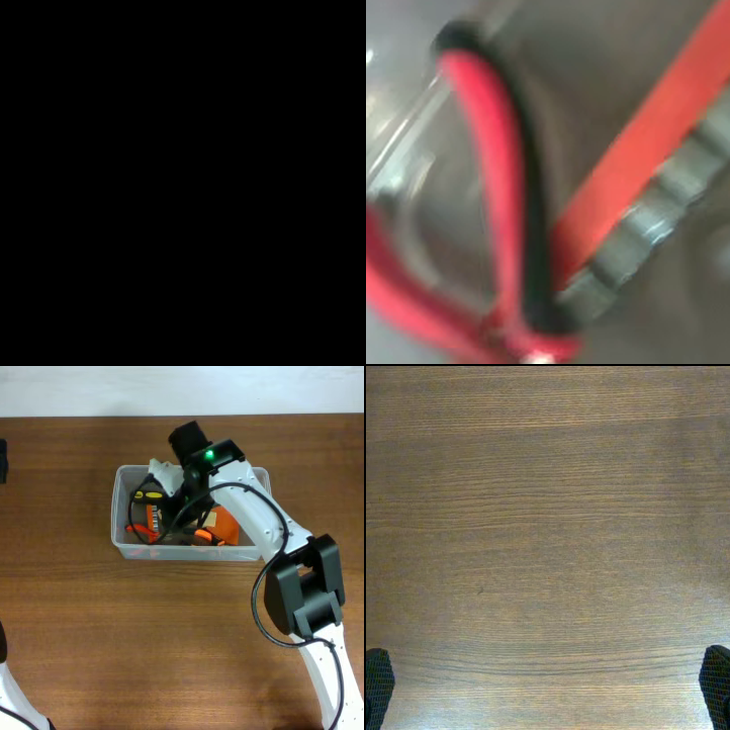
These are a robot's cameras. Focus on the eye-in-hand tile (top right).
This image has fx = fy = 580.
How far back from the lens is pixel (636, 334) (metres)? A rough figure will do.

Close to 0.15 m.

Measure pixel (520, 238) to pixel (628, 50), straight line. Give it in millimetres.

53 mm

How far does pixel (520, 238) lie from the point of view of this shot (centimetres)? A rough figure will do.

It's about 13 cm away.

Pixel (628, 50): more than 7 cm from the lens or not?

Yes

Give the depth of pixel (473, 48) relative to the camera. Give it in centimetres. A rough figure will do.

It's about 13 cm away.

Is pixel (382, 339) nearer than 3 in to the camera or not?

No

